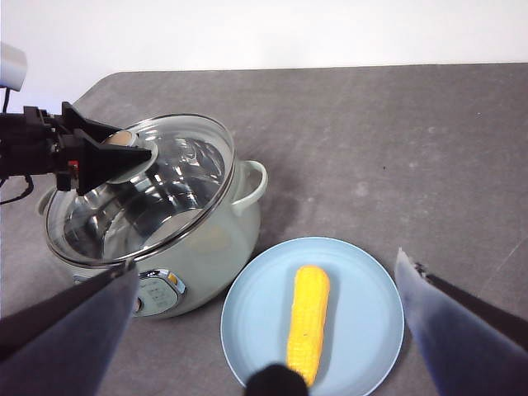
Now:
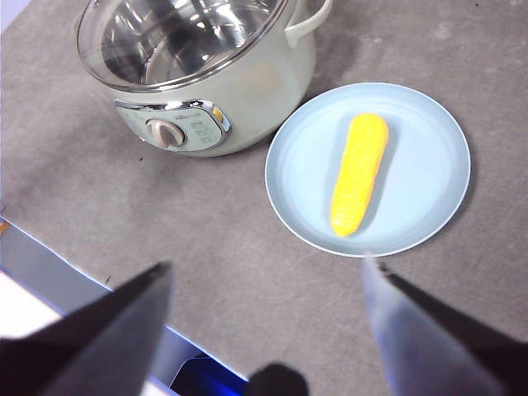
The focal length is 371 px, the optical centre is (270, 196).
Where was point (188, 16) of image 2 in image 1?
[144, 189]
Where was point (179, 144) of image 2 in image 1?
[135, 311]
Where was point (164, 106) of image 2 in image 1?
hidden
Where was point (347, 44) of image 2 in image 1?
[286, 203]
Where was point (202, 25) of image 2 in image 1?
[158, 195]
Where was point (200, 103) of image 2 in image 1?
[157, 272]
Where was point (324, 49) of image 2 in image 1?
[267, 208]
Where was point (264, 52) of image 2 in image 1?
[214, 223]
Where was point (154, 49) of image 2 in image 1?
[112, 221]
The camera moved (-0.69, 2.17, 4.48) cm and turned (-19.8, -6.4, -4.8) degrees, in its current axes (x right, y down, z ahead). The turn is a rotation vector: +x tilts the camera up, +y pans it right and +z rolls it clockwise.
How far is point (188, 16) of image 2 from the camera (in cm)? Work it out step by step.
Same point in image 1: (144, 189)
Lens distortion: small
With the camera's turn undone = (144, 189) rotated by (19.8, 6.4, 4.8) degrees = (188, 47)
Shift in y = 47 - 16 = 31 px
Pixels from centre = 47 - 196 = -149 px
Depth = (focal length * move down - pixels from centre * move ahead) / shift = (371 * 2.17 - (-149) * 4.48) / 31 = (805.07 - (-667.52)) / 31 = 1472.59 / 31 = 47.5 cm
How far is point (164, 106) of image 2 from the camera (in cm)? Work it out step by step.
Same point in image 1: hidden, so can't triangulate
Depth by eye ≈ 35.2 cm
